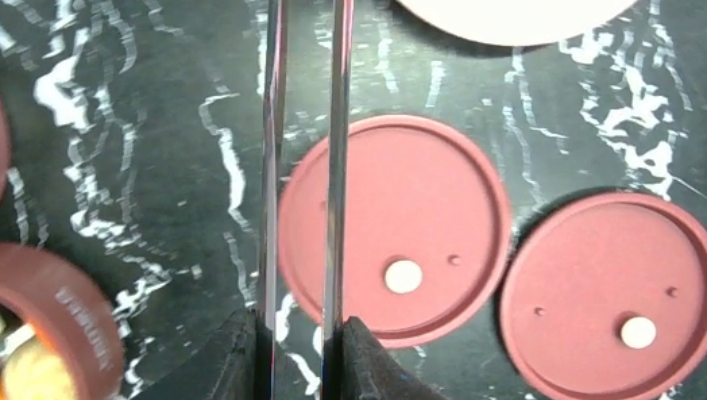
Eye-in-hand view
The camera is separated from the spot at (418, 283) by 0.375 meters.
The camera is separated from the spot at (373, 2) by 0.355 meters.
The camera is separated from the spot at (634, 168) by 0.385 meters.
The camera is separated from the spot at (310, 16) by 0.352 meters.
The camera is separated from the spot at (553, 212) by 0.378 meters.
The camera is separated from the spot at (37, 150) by 0.344 meters.
